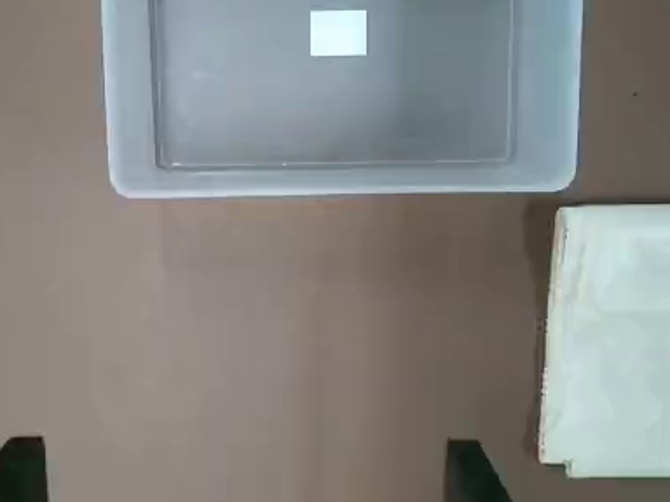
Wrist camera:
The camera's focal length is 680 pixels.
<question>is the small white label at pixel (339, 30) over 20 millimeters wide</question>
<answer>Yes.</answer>
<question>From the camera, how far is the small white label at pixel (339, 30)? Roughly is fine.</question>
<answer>Approximately 55 centimeters.</answer>
